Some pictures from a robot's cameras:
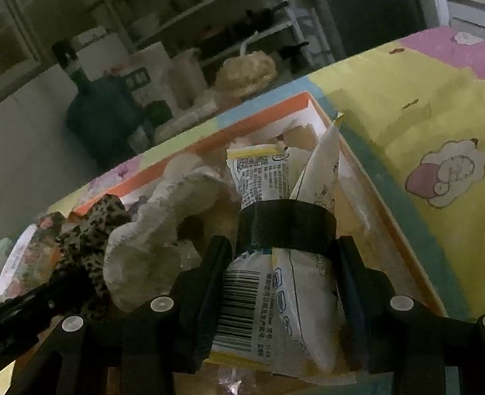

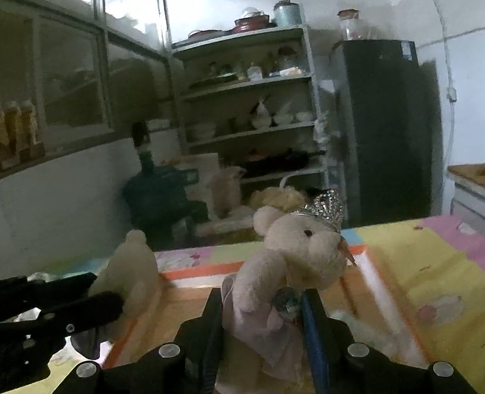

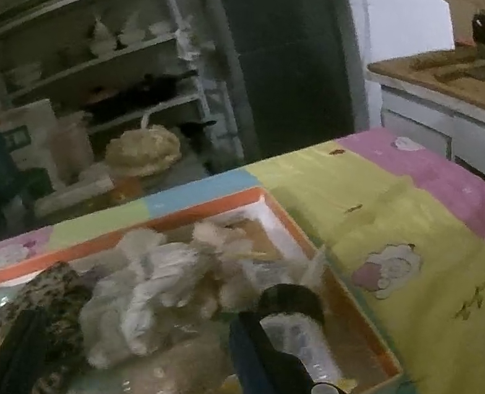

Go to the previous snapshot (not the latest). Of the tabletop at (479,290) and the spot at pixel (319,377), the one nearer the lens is the spot at pixel (319,377).
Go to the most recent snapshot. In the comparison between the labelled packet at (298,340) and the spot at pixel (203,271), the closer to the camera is the labelled packet at (298,340).
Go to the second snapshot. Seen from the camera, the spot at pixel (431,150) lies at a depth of 173 cm.
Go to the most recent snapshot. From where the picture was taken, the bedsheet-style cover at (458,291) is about 23 cm away.
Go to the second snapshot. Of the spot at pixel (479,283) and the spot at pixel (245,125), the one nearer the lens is the spot at pixel (479,283).
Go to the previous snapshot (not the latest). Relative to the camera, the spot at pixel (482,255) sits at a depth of 29 cm.
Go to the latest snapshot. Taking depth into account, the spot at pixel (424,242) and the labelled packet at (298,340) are 17 cm apart.
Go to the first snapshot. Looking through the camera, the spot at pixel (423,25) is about 154 cm away.
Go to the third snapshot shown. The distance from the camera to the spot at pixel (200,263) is 20 cm.
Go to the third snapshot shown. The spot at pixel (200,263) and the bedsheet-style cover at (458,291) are 18 cm apart.
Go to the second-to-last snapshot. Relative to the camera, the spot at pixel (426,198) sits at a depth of 185 cm.
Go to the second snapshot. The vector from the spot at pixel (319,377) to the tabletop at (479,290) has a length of 31 cm.
